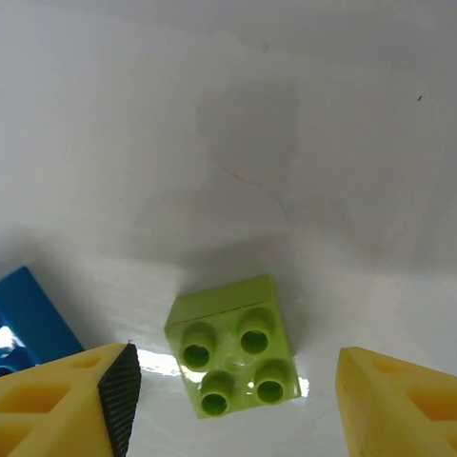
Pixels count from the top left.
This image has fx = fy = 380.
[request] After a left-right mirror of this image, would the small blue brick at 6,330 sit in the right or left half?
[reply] right
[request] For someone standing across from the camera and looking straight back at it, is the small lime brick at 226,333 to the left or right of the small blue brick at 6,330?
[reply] left
